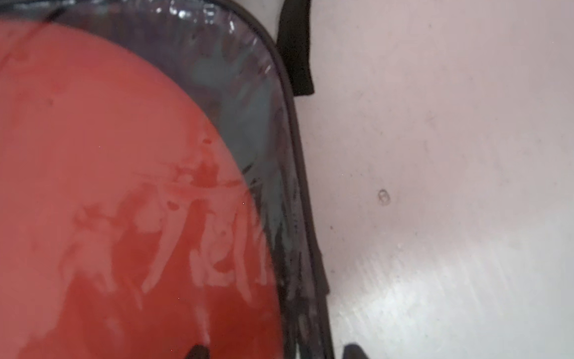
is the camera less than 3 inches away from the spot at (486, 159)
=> no
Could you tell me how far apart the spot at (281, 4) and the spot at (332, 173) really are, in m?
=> They're about 0.063 metres apart.
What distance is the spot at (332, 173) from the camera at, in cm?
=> It's 13.2 centimetres away.
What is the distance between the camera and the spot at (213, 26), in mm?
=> 113 millimetres from the camera.
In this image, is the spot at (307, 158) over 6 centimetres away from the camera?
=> yes
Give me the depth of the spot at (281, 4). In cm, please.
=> 12.6 centimetres or so.
